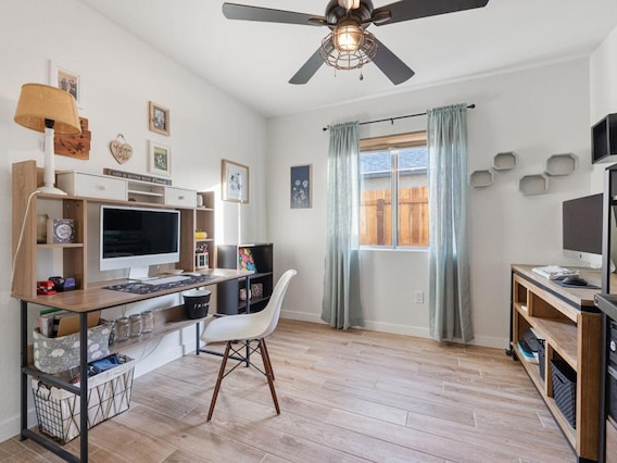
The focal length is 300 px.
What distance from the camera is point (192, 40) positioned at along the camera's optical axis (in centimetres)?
236

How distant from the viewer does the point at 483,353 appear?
2747mm

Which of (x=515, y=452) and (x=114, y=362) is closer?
(x=515, y=452)

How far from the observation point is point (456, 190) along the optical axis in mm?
2890

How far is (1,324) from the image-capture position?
1629 millimetres

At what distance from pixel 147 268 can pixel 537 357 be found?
9.74 ft

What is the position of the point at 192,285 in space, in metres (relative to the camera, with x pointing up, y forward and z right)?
(-0.37, 2.02, -0.79)

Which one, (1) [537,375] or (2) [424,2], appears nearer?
(2) [424,2]

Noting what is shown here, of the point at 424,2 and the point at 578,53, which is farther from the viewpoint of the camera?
the point at 578,53

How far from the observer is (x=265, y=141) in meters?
3.98

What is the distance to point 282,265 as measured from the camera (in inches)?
152

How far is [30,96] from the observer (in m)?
1.50

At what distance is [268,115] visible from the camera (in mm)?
3906

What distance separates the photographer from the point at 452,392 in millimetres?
2104

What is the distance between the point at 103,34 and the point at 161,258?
165cm

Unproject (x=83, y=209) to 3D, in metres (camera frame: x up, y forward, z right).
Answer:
(0.13, 1.75, -1.34)

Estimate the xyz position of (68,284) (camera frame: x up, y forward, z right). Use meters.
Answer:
(-0.31, 1.75, -1.42)

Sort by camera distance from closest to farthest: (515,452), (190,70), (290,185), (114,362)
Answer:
1. (515,452)
2. (114,362)
3. (190,70)
4. (290,185)

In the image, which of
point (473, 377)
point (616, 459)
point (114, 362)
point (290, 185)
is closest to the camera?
point (616, 459)

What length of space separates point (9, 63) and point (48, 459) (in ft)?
6.99

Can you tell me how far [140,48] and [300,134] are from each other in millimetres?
1892

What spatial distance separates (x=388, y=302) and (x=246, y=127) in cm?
264

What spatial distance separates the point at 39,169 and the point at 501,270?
3.65 metres
